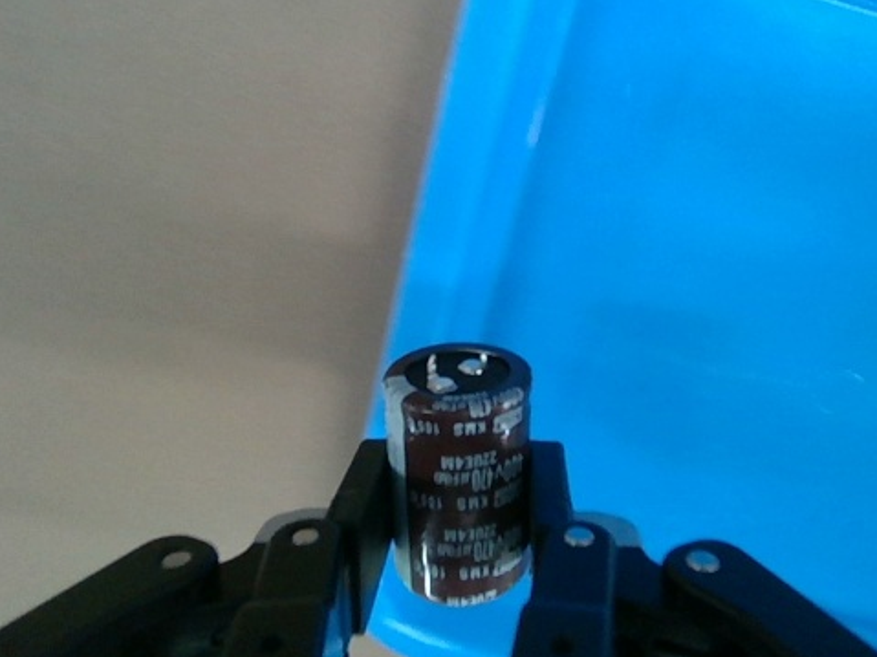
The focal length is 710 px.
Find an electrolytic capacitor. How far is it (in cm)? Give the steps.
Location: (456, 465)
Edges: (458, 344), (458, 606)
Apparent span = 606 - 344 = 262 px
Actual span ≈ 5.2 cm
Distance = focal length × actual span / apparent span = 710 × 5.2 / 262 = 14.1 cm
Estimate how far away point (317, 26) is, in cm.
20.0
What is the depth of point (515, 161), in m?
0.200
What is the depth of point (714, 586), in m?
0.103
